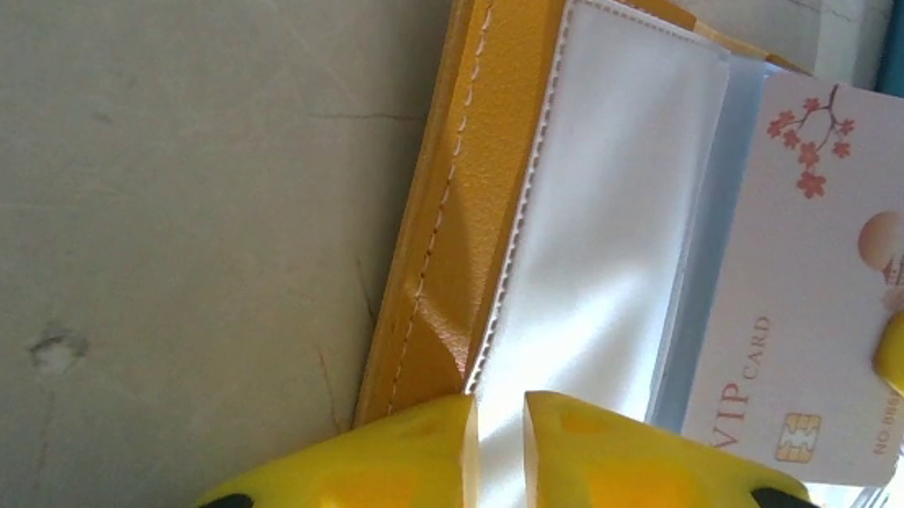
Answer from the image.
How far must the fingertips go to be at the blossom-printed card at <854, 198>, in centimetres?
~9 cm

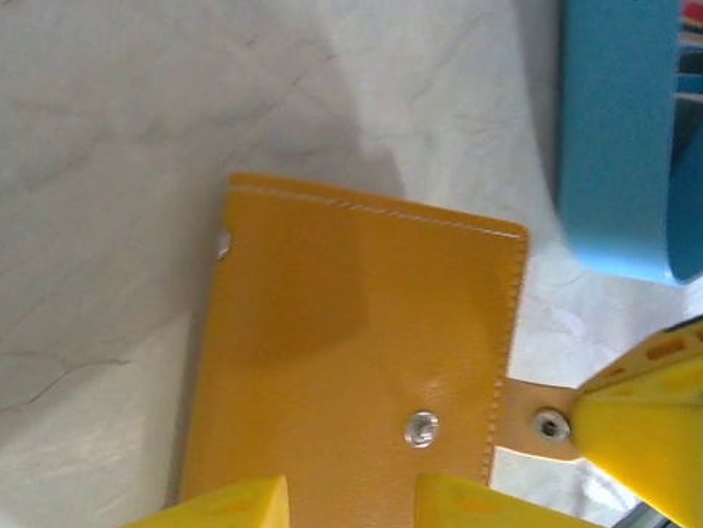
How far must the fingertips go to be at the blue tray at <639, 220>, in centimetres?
~16 cm

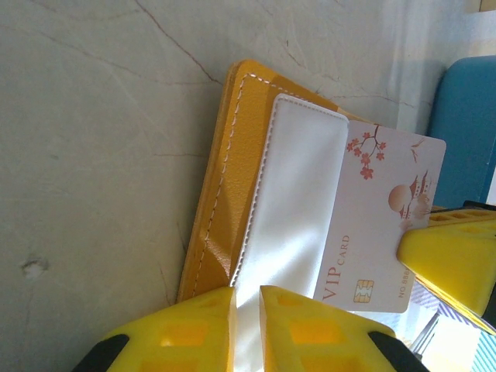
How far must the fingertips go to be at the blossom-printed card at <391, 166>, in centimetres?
~9 cm

